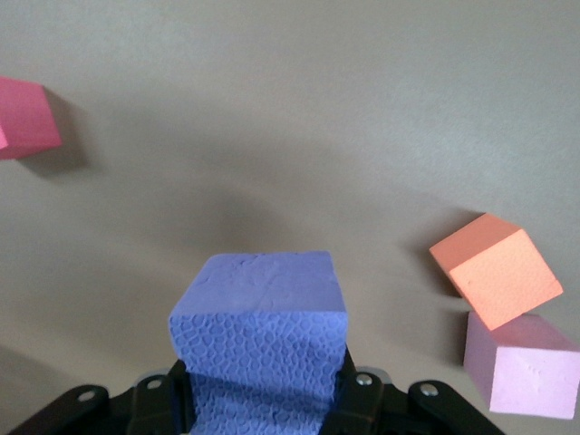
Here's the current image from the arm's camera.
The purple block seen at (262, 331) has a depth from the camera of 0.115 metres.
The camera sees the spot at pixel (410, 257) at a depth of 0.323 metres.
Measured from the camera, the spot at pixel (504, 352) is 0.271 metres away.
The estimated depth of the spot at pixel (436, 321) from the camera is 0.332 metres.
The spot at pixel (320, 206) has a depth from the camera of 0.324 metres.
The real-world distance between the spot at pixel (78, 378) and the purple block seen at (262, 331) is approximately 0.402 metres.
